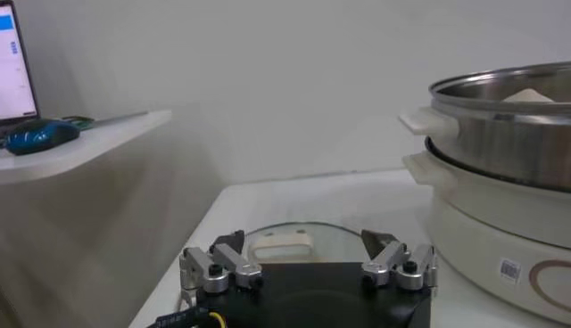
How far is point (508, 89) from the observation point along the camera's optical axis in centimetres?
41.9

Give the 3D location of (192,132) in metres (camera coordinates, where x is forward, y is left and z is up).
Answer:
(0.698, 0.229, 0.082)

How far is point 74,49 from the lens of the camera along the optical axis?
0.653 metres

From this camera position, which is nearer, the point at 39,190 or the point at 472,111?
the point at 472,111

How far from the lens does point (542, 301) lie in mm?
272

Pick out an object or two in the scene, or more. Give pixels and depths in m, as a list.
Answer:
- cover [278, 242]: 0.362 m

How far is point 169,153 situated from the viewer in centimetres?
72.3

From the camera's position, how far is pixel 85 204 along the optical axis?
0.796m

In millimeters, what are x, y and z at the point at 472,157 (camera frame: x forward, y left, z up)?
(288, -182, 9)

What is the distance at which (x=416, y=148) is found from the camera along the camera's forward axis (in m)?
0.665

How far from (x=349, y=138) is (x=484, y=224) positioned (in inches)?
15.66

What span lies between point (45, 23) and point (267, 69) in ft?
1.643

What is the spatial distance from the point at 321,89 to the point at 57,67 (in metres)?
0.610

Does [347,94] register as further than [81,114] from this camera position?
No

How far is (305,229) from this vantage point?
0.495m

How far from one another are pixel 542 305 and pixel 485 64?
0.491 meters

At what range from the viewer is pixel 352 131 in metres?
0.665
